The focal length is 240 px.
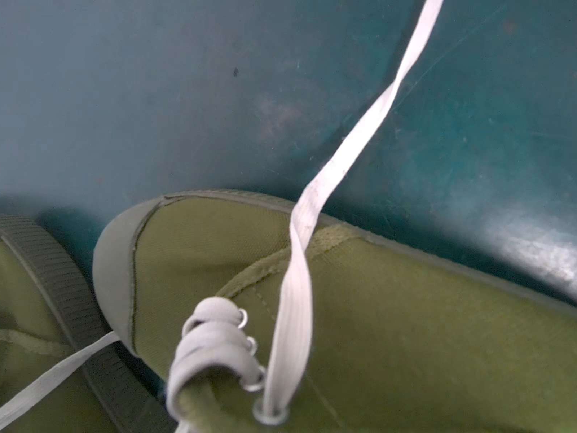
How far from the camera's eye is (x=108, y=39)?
0.513 ft

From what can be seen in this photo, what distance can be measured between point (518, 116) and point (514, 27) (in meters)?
0.030

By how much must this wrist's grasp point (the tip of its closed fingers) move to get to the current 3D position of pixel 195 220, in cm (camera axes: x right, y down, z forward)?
(-4.8, -4.7, 1.7)

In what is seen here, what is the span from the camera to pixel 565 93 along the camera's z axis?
8.0cm

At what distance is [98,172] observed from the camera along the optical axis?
17.9 cm

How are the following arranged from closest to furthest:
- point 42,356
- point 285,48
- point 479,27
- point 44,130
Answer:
point 479,27, point 285,48, point 42,356, point 44,130

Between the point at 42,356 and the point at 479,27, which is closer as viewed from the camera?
the point at 479,27

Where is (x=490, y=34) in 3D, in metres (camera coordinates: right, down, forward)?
(0.077, -0.065, 0.086)

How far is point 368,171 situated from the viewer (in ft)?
0.362

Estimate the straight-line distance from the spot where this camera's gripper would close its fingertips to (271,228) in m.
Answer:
0.046

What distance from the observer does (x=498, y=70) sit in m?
0.086

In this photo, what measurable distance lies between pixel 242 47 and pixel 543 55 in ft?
0.416

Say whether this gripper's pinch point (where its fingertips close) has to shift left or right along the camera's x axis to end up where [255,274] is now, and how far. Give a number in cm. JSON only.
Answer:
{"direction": "left", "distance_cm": 1.9}

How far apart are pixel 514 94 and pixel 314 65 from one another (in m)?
0.082

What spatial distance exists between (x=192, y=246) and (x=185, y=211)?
0.052ft

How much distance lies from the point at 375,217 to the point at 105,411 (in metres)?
0.200

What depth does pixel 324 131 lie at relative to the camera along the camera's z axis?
0.115m

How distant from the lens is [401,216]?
0.108m

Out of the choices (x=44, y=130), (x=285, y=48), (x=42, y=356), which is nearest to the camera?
(x=285, y=48)

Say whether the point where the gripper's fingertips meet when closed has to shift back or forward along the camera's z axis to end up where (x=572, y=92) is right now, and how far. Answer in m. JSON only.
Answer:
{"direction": "back", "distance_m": 0.017}

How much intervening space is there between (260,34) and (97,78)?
0.394 feet

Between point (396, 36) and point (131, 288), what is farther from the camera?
point (131, 288)

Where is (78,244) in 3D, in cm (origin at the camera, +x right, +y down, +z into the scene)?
(-16.2, 2.0, 19.9)

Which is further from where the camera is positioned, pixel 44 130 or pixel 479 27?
pixel 44 130

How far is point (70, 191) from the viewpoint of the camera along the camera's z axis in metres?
0.193

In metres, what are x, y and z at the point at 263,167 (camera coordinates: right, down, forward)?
(-0.013, -0.025, 0.130)

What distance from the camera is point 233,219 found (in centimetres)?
10.6
